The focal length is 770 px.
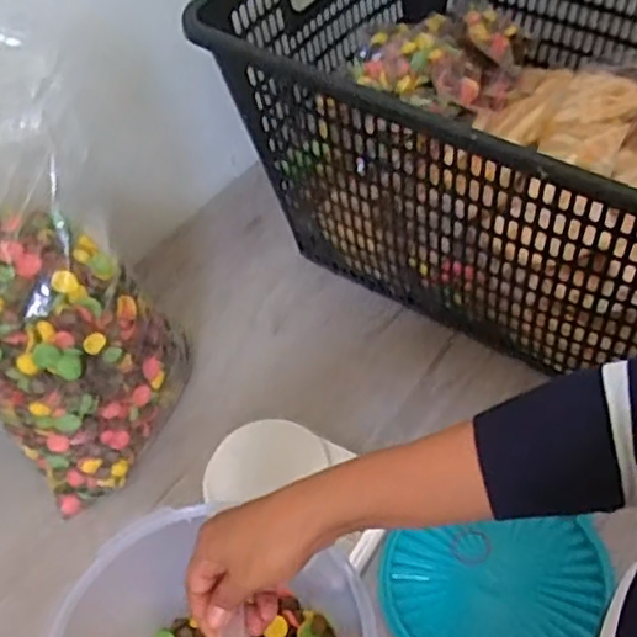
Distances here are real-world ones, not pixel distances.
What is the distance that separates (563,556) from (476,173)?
0.35m

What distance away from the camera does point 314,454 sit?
2.434ft

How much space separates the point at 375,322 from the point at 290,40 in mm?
317

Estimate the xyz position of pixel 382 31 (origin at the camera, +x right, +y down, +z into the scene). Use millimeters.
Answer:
(81, -335, 947)

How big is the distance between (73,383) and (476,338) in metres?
0.44

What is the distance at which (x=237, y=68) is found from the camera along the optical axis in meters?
0.72

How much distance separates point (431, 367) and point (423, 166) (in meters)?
0.24

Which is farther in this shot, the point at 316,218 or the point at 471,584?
the point at 316,218

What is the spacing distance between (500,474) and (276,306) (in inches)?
18.85

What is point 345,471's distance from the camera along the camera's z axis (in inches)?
18.39

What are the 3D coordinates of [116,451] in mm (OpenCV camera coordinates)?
(-186, 128, 727)

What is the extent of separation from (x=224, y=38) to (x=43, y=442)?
388 millimetres

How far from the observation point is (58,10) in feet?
4.03

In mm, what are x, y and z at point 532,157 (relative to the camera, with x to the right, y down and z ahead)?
(158, -115, 563)

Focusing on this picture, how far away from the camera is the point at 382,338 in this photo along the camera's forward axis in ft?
2.81

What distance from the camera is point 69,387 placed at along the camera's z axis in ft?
2.19

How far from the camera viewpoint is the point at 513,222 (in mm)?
650

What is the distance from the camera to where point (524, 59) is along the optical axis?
3.180 ft

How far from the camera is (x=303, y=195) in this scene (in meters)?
0.82
